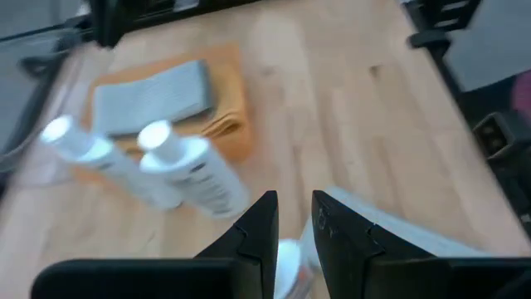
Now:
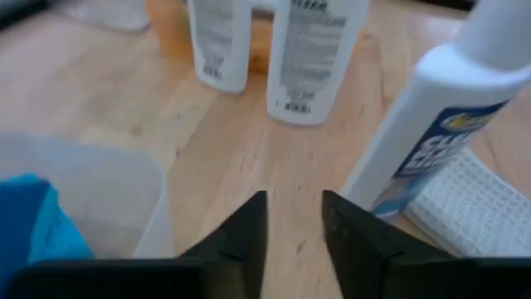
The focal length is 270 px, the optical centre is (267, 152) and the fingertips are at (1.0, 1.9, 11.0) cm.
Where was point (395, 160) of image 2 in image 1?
out of view
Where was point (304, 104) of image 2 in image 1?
[224, 209]
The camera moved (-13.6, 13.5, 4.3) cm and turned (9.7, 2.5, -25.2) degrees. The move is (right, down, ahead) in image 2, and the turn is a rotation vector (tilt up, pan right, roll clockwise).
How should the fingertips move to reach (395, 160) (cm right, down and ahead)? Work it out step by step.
In image 1: out of view, so can't triangulate
Estimated depth ≈ 13.2 cm
Right of the camera = (x - centre x) · depth / focal length = (395 - 267) · 13.2 / 270 = 6.3 cm
Down from the camera = (y - centre y) · depth / focal length = (160 - 152) · 13.2 / 270 = 0.4 cm
Offset = (right, down, depth) - fingertips = (6.3, 0.4, 13.2) - (1.0, 1.9, 11.0) = (5.3, -1.5, 2.2) cm
Would the fingertips close on that exact spot? no
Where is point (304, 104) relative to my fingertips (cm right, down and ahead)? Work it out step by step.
In image 1: (224, 209)
Lens distortion: small
With the camera's turn undone = (224, 209) rotated by (-9.7, -2.5, 25.2) degrees = (178, 230)
Disparity in x = 178 - 304 = -126 px
Pixels from centre = 178 - 267 = -89 px
Depth = (focal length · move right - pixels from centre · move ahead) / disparity = (270 · (-13.6) - (-89) · 4.3) / (-126) = (-3672 - (-382.7)) / (-126) = -3289.3 / (-126) = 26.1 cm
Right of the camera = (x - centre x) · depth / focal length = (304 - 267) · 26.1 / 270 = 3.6 cm
Down from the camera = (y - centre y) · depth / focal length = (104 - 152) · 26.1 / 270 = -4.6 cm
Offset = (right, down, depth) - fingertips = (3.6, -4.6, 26.1) - (1.0, 1.9, 11.0) = (2.6, -6.5, 15.1) cm
Would the fingertips close on that exact spot? no
